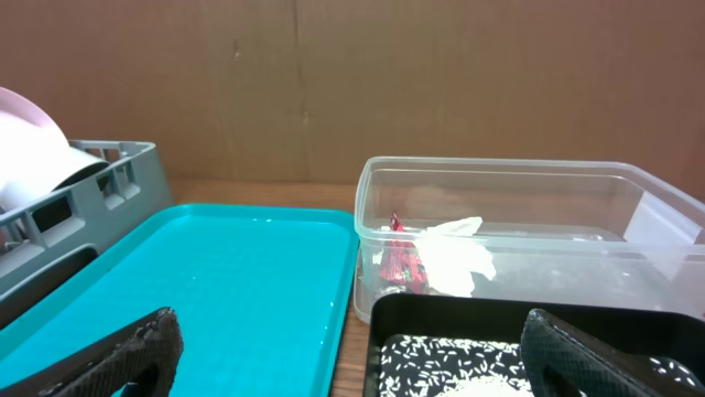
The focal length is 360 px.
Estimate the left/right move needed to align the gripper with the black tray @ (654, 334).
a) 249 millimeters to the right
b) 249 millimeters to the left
a) 249 millimeters to the right
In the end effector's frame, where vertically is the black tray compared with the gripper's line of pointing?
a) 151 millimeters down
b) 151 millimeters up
a) 151 millimeters down
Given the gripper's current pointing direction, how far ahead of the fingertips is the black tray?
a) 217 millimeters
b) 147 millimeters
b) 147 millimeters
